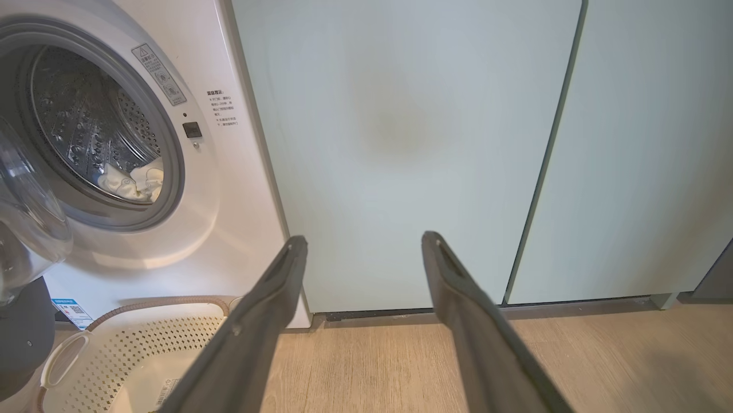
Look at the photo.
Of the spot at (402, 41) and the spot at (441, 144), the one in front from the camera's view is the spot at (402, 41).
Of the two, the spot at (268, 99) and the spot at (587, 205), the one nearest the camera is the spot at (268, 99).
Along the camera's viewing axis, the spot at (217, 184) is 45.1 cm out.
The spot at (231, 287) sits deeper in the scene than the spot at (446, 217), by 9.1 cm.
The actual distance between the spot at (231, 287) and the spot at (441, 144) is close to 47.8 cm.
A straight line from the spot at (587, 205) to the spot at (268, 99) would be 52.9 cm long.
